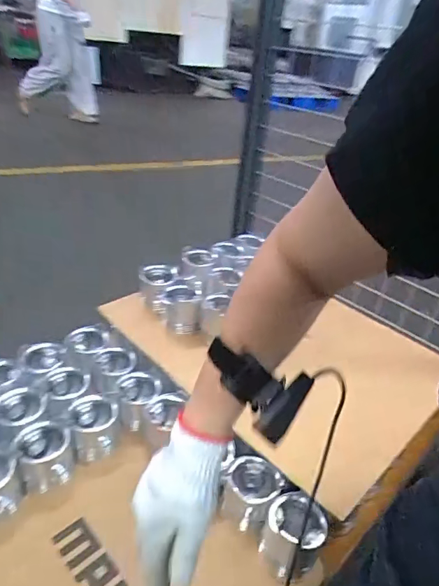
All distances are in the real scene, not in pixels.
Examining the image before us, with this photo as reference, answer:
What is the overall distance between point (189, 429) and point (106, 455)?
0.44m

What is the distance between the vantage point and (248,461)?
69.4cm

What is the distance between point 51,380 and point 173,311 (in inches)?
10.30

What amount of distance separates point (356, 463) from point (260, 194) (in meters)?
0.76

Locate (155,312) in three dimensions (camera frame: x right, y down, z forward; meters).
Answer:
(-0.141, 0.042, 0.950)

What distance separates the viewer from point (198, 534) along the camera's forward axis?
0.37 m

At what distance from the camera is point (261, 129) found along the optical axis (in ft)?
3.46

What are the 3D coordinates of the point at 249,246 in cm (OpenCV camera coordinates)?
(7.9, -12.1, 112.4)

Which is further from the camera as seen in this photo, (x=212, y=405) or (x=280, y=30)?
(x=280, y=30)

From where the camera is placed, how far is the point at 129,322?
95.5 cm

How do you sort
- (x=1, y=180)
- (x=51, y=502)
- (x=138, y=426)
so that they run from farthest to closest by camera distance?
(x=1, y=180) > (x=138, y=426) > (x=51, y=502)

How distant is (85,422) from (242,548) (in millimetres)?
329

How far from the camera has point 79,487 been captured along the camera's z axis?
71.9cm

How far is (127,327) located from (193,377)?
0.18m

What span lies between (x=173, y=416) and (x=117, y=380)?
5.16 inches

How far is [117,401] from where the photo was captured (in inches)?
29.62

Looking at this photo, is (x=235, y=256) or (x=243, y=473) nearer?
(x=243, y=473)

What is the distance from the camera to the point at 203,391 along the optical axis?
1.224 feet

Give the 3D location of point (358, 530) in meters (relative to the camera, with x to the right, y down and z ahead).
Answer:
(0.219, 0.372, 0.678)

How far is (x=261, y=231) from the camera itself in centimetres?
121.3

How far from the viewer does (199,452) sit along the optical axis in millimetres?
373

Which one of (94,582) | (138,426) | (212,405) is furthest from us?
(138,426)

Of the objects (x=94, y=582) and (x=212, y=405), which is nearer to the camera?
(x=212, y=405)
